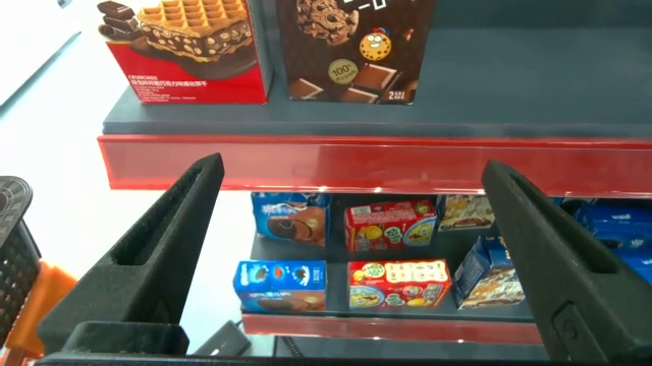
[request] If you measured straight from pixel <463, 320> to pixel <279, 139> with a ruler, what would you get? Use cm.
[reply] 43.7 cm
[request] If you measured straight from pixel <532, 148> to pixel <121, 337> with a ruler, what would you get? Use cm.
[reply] 23.6 cm
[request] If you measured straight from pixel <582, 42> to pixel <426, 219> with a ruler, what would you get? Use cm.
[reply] 30.6 cm
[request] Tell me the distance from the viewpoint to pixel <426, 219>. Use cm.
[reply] 52.6 cm
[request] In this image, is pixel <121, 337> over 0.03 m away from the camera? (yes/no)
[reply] Yes
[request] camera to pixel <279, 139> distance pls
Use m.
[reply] 0.221 m
